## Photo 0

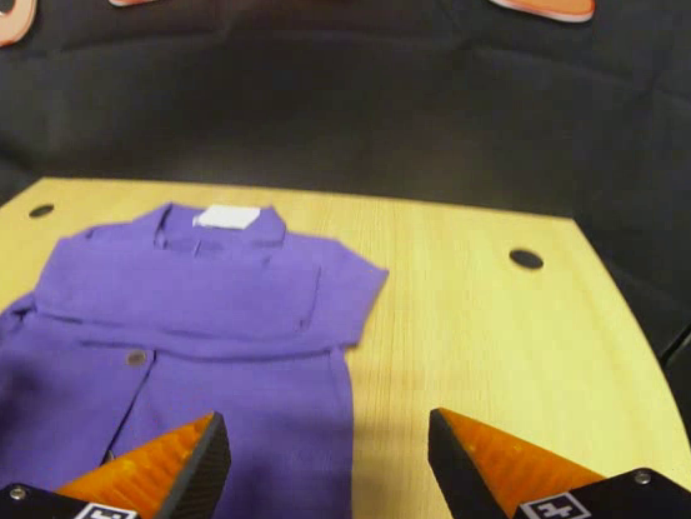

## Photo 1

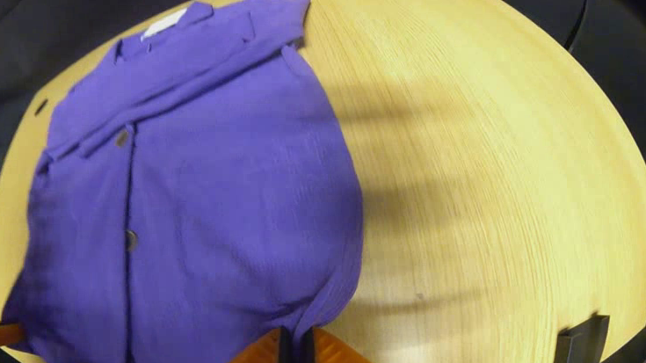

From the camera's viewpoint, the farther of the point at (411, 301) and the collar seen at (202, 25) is the collar seen at (202, 25).
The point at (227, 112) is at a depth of 23 centimetres.
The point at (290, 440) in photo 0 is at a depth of 29 centimetres.
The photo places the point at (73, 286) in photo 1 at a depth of 17 centimetres.
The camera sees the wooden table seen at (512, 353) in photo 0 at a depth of 39 centimetres.
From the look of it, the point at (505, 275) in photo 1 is 16 centimetres from the camera.
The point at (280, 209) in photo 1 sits 19 centimetres from the camera.
